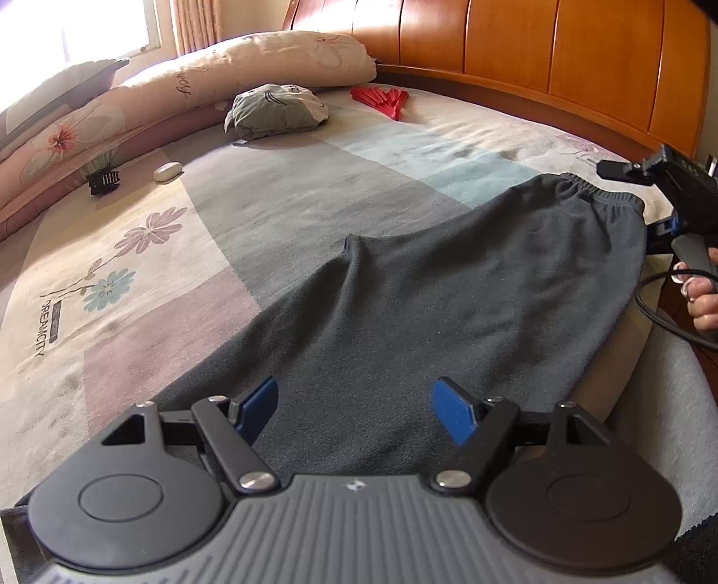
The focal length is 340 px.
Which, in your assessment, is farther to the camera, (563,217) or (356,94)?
(356,94)

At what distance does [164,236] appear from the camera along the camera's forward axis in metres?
0.357

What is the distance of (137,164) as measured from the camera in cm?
60.4

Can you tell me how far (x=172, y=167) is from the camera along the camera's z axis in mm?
485

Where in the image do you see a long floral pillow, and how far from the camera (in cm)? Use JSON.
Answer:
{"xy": [270, 57], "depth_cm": 69.1}

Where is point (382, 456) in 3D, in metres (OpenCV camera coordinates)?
(0.014, 0.079, 0.162)

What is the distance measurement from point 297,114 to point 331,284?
1.480ft

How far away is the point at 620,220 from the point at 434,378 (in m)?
0.296

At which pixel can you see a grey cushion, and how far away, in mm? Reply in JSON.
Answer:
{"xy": [274, 110], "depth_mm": 528}

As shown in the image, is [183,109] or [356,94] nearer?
[183,109]

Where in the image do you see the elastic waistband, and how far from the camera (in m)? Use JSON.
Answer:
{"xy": [590, 188], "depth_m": 0.316}

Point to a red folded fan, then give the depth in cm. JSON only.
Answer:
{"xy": [380, 99], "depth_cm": 68.0}

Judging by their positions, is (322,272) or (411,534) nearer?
(411,534)

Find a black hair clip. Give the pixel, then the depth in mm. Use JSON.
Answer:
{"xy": [104, 182], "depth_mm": 502}

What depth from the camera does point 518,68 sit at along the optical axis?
1.939 ft

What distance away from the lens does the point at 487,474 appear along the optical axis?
62 mm

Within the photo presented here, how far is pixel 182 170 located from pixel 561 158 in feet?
2.125

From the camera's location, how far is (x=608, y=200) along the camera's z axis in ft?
0.994

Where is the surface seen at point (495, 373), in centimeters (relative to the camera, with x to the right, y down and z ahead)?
(8.7, 4.4, 19.2)

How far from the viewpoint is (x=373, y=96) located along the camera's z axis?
705mm

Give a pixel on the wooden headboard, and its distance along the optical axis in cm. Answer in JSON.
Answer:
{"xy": [539, 52], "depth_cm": 52.5}

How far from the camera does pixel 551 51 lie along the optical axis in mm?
499

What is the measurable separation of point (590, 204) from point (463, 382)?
28.3cm
